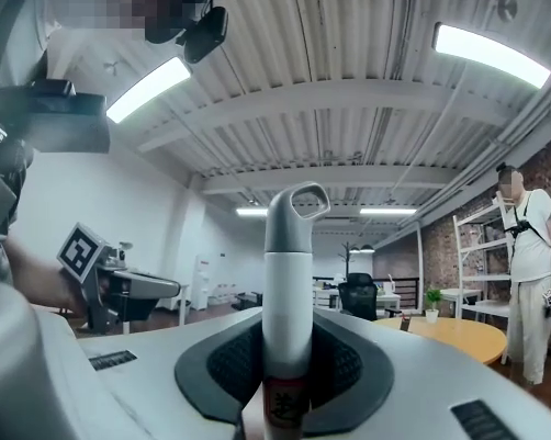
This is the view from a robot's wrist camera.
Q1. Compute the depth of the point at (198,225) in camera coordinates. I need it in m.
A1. 4.54 metres

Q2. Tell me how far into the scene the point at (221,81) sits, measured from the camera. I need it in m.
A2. 1.96 metres

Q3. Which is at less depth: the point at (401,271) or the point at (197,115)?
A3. the point at (197,115)

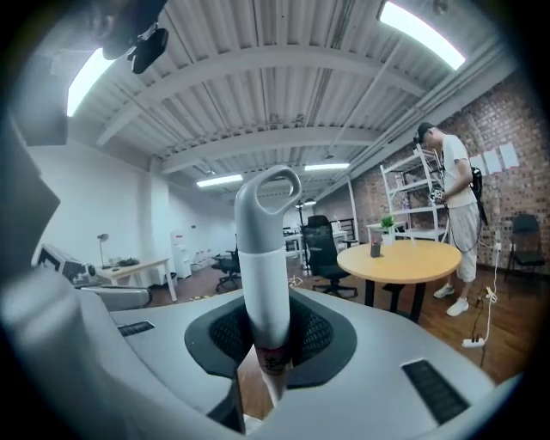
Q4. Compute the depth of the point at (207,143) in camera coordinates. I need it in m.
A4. 3.01 metres

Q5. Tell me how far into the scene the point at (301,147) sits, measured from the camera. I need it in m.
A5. 3.91 metres

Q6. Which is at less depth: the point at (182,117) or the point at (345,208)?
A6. the point at (182,117)

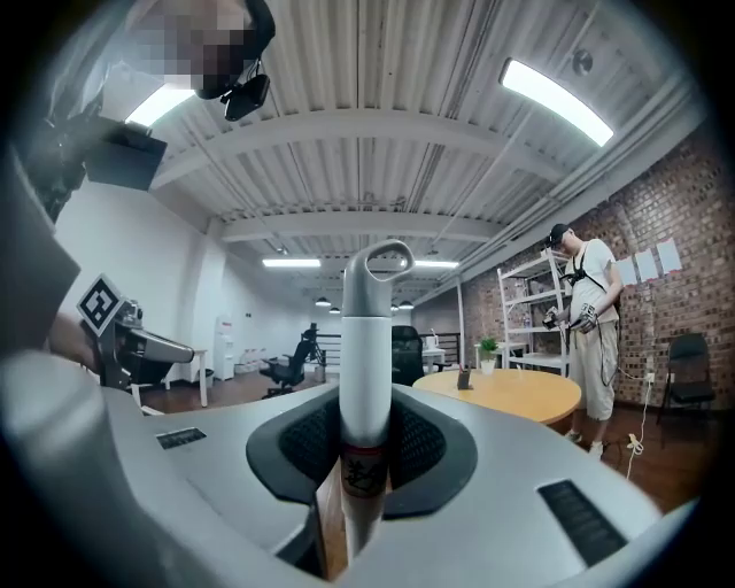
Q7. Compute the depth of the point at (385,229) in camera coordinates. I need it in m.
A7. 3.36 metres

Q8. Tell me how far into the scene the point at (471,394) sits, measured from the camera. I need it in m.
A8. 0.97 metres

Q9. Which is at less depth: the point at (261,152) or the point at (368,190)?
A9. the point at (261,152)

